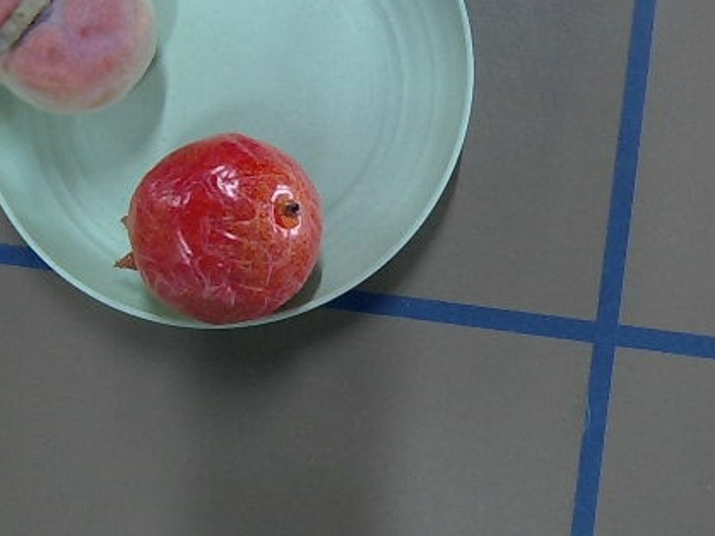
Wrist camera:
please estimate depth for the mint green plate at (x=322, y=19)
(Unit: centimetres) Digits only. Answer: 38.2
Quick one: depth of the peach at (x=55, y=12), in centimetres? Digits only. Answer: 31.9
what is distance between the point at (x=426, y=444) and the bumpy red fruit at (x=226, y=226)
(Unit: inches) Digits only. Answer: 5.8
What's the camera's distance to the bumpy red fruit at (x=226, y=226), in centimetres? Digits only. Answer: 30.6
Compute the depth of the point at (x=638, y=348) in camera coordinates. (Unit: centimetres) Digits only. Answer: 37.0
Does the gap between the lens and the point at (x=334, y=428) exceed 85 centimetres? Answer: No
